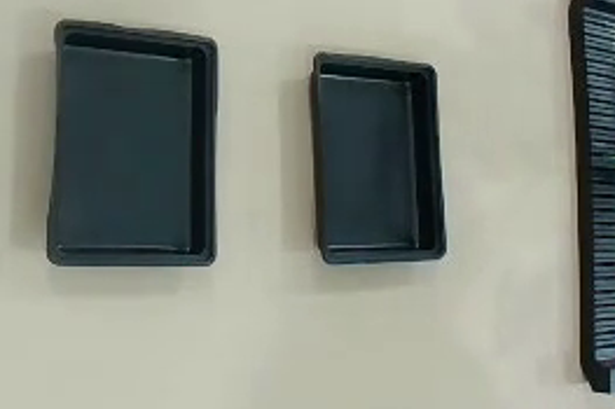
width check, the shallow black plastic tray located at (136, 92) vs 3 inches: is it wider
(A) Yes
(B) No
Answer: (A)
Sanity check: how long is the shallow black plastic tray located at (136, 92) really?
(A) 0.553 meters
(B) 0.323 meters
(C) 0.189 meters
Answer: (C)
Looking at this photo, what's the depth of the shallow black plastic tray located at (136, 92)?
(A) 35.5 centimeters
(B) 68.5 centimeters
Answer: (B)
